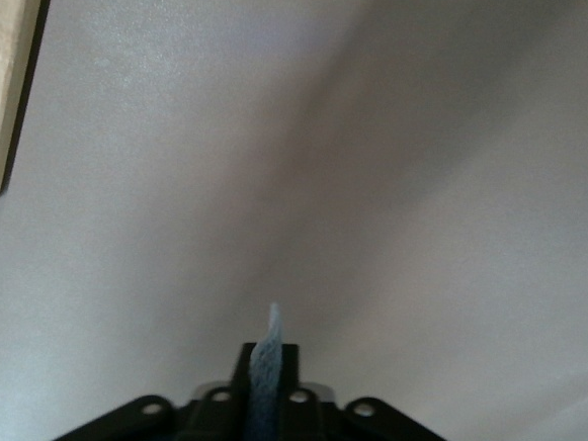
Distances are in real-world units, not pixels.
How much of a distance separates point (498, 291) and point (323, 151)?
18.0 centimetres

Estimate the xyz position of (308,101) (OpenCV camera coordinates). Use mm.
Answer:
(7, -62, 207)

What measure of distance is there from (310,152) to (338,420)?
0.148m

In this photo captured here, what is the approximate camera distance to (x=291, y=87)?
20.2 cm

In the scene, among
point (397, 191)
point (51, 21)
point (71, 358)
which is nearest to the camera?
point (51, 21)

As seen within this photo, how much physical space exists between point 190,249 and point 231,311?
0.064 m

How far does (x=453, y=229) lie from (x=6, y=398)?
415 mm

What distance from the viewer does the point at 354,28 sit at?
187 mm

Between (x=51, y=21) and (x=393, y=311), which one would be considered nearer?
(x=51, y=21)

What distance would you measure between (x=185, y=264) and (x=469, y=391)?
0.961ft

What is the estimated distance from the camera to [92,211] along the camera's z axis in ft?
0.799

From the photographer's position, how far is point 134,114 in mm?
209

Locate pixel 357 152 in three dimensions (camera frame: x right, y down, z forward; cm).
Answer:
(3.6, -3.9, 22.4)

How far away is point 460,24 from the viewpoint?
0.612ft

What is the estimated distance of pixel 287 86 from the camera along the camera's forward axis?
0.663ft

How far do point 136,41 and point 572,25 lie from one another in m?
0.211

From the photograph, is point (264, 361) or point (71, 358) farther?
point (71, 358)

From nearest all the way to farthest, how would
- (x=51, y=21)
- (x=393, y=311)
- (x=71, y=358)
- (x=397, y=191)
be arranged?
1. (x=51, y=21)
2. (x=397, y=191)
3. (x=393, y=311)
4. (x=71, y=358)

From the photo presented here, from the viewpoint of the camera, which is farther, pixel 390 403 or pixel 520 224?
pixel 390 403

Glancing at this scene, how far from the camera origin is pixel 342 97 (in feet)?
0.675

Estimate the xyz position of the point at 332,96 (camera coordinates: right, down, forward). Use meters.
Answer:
(0.020, -0.065, 0.205)

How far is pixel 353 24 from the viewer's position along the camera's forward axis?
0.610 ft

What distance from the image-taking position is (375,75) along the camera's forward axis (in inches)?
7.86
